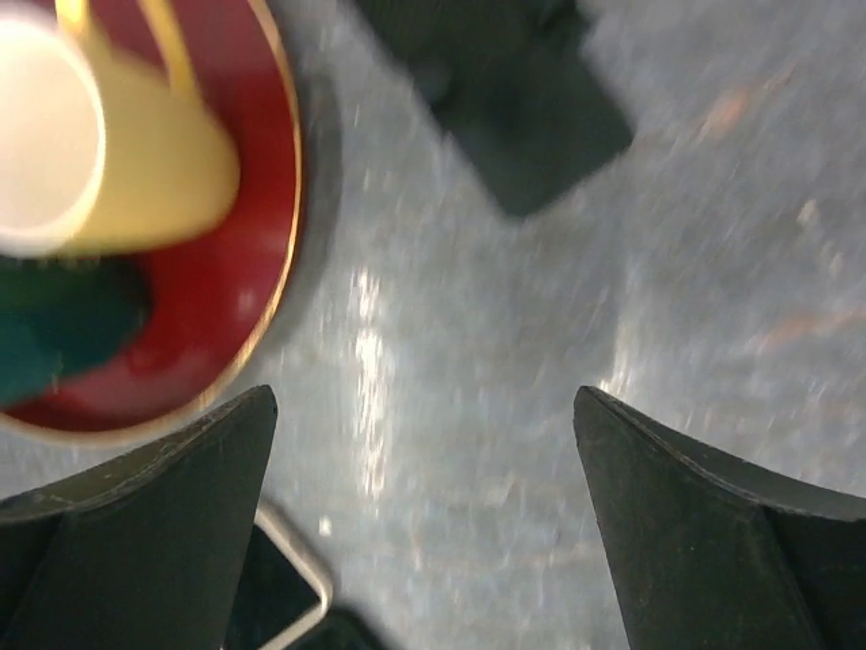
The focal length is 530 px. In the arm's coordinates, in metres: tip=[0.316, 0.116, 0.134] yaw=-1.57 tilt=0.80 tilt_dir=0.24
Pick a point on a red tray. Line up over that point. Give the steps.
Red tray: at (271, 244)
Going straight down, the gripper lands at: (483, 343)
Offset right in the picture ~ -0.112 m
Offset up in the picture ~ 0.052 m
Picture right, in the arm's axes = (cos(yaw), sin(yaw)) = (cos(-1.57), sin(-1.57)) = (0.001, -1.000)
Picture up, in the arm's axes = (-sin(yaw), cos(yaw)) = (1.000, 0.001)
Move = offset right * picture right + offset up * picture up = -0.112 * (0.001, -1.000) + 0.052 * (1.000, 0.001) = (0.052, 0.112) m
New position = tip + move = (0.316, 0.116) + (0.052, 0.112) = (0.368, 0.228) m
Distance to move = sqrt(0.052**2 + 0.112**2) = 0.123 m
Lined up already (within 0.02 m)? 0.123 >= 0.02, so no
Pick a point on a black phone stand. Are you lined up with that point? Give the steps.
Black phone stand: at (521, 122)
Going straight down, the gripper lands at: (483, 343)
Offset right in the picture ~ 0.019 m
Offset up in the picture ~ 0.106 m
Picture right, in the arm's axes = (cos(yaw), sin(yaw)) = (cos(-1.57), sin(-1.57)) = (0.001, -1.000)
Picture up, in the arm's axes = (-sin(yaw), cos(yaw)) = (1.000, 0.001)
Move = offset right * picture right + offset up * picture up = 0.019 * (0.001, -1.000) + 0.106 * (1.000, 0.001) = (0.106, -0.019) m
New position = tip + move = (0.316, 0.116) + (0.106, -0.019) = (0.422, 0.097) m
Distance to move = sqrt(0.106**2 + (-0.019)**2) = 0.108 m
Lined up (within 0.02 m)? 0.108 >= 0.02, so no
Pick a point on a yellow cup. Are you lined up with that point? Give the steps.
Yellow cup: at (135, 163)
Going straight down, the gripper lands at: (483, 343)
Offset right in the picture ~ -0.117 m
Offset up in the picture ~ 0.078 m
Picture right, in the arm's axes = (cos(yaw), sin(yaw)) = (cos(-1.57), sin(-1.57)) = (0.001, -1.000)
Picture up, in the arm's axes = (-sin(yaw), cos(yaw)) = (1.000, 0.001)
Move = offset right * picture right + offset up * picture up = -0.117 * (0.001, -1.000) + 0.078 * (1.000, 0.001) = (0.078, 0.117) m
New position = tip + move = (0.316, 0.116) + (0.078, 0.117) = (0.394, 0.233) m
Distance to move = sqrt(0.078**2 + 0.117**2) = 0.141 m
Lined up (within 0.02 m)? 0.141 >= 0.02, so no
